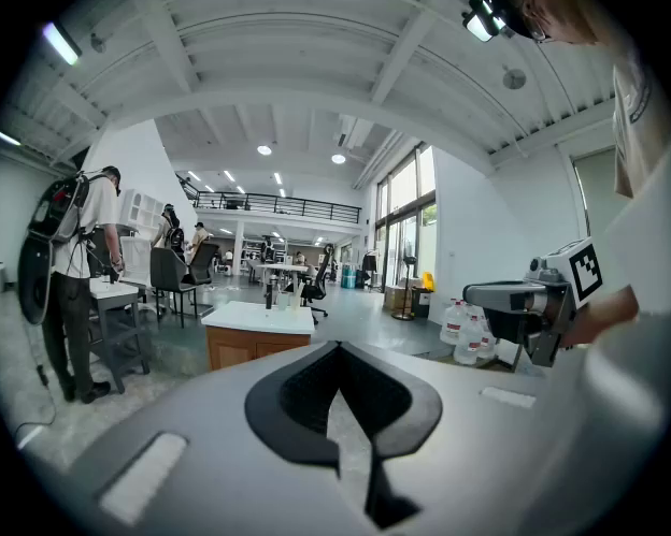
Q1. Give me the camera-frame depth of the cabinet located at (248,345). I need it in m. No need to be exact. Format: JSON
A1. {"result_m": 0.7}

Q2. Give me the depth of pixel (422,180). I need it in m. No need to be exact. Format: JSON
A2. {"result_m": 3.6}

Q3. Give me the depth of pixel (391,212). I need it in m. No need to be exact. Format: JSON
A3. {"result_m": 5.1}

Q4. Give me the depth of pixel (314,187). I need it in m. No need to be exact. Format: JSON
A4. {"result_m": 6.8}

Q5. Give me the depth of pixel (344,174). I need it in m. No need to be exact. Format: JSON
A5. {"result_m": 6.6}

